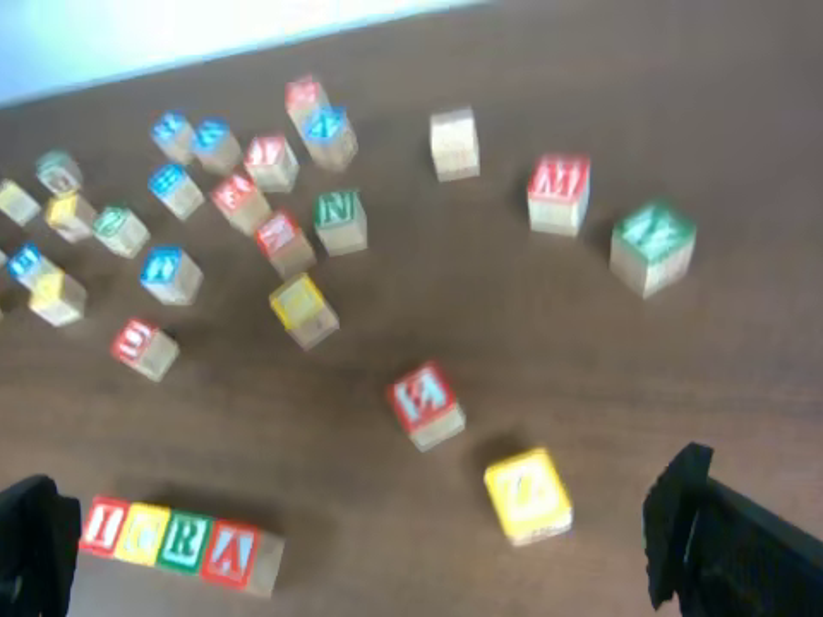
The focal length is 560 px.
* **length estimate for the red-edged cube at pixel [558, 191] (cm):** 5.0
